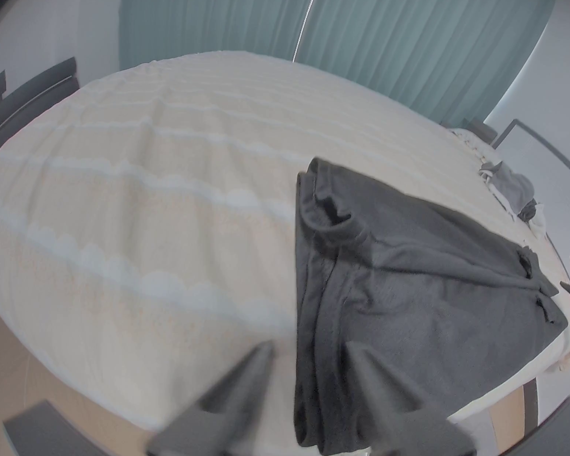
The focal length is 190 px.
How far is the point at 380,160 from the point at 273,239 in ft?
0.688

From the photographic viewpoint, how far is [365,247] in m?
0.134

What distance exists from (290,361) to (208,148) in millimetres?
186

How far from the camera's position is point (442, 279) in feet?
0.451

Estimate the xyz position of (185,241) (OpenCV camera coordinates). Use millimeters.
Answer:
(-60, 7, 111)

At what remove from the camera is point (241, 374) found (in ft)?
0.245

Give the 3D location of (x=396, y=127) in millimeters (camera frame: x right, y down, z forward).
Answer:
(267, -259, 404)

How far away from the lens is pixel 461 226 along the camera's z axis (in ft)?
0.625

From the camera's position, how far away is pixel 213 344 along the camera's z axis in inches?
3.14

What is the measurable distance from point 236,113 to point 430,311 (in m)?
0.308

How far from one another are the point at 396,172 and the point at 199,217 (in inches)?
9.62

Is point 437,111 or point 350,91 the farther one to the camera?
point 437,111

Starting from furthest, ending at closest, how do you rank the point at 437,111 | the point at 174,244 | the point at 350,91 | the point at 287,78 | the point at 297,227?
1. the point at 437,111
2. the point at 350,91
3. the point at 287,78
4. the point at 297,227
5. the point at 174,244

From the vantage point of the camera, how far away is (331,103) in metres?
0.379

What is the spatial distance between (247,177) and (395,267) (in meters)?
0.140

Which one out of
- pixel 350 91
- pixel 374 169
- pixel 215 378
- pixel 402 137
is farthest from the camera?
pixel 350 91

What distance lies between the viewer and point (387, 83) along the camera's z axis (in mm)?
1177

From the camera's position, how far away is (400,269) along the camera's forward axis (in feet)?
0.441

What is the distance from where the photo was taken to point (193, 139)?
181mm

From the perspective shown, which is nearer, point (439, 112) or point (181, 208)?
point (181, 208)

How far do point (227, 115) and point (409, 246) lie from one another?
0.257m

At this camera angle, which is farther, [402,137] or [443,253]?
[402,137]

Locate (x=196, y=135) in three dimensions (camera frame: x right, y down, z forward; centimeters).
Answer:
(-9.4, -9.7, 18.6)
